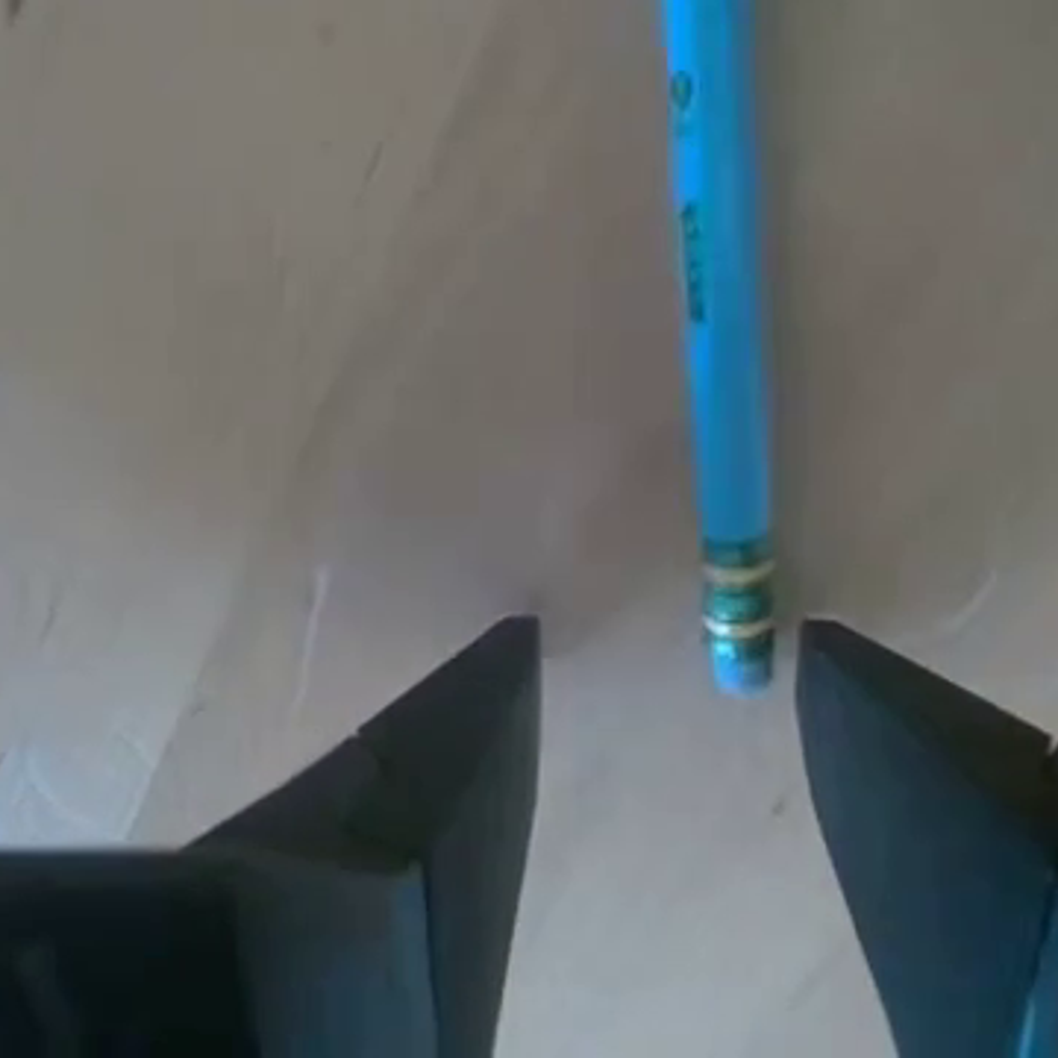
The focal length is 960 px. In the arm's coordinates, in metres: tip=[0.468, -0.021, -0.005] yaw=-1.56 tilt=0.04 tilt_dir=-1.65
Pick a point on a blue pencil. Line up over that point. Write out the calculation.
Blue pencil: at (745, 621)
Where the gripper would land: (660, 682)
Error right in the image ≈ 0.008 m
Error up in the image ≈ 0.010 m
Image right, in the arm's axes = (cos(yaw), sin(yaw)) = (cos(-1.56), sin(-1.56)) = (0.011, -1.000)
Image up, in the arm's axes = (-sin(yaw), cos(yaw)) = (1.000, 0.011)
Move = error right × image right + error up × image up = 0.008 × (0.011, -1.000) + 0.010 × (1.000, 0.011) = (0.010, -0.008) m
Goal = tip + move = (0.468, -0.021) + (0.010, -0.008) = (0.478, -0.029) m
Length of the move = √(0.010² + (-0.008)²) = 0.013 m
Lined up before the move (within 0.02 m)? 0.013 < 0.02, so yes
